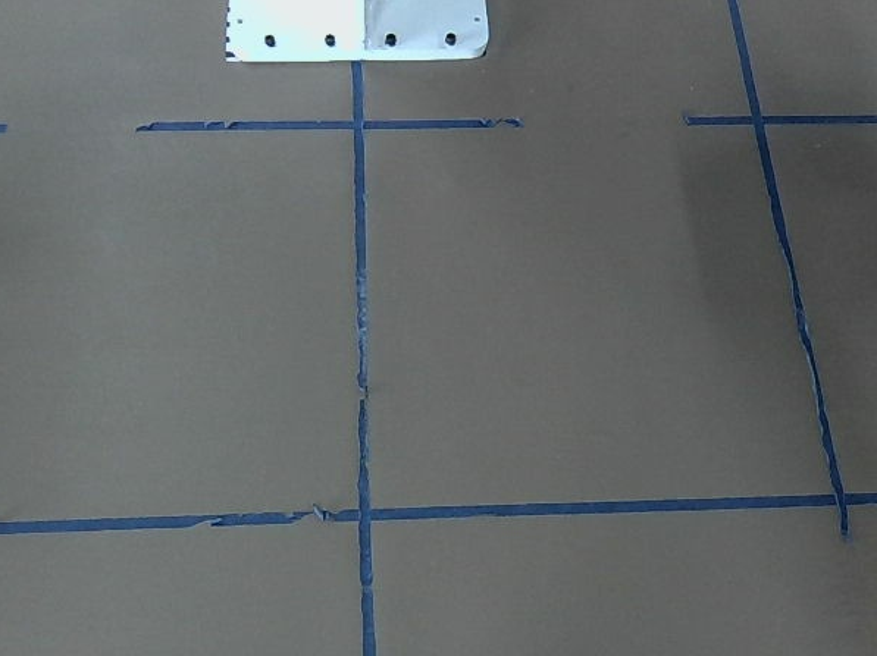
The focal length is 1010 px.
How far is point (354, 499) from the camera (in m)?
0.842
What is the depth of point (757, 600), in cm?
81.8
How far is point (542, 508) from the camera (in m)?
0.844
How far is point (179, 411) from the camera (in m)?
0.865
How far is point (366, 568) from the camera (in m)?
0.815
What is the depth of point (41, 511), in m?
0.822
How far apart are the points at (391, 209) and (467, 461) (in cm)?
26.5
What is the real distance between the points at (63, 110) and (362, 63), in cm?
29.5
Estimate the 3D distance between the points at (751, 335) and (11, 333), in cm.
66.0
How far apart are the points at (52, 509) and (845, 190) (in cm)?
78.9
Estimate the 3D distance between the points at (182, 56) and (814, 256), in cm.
65.2
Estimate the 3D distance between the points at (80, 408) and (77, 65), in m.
0.377
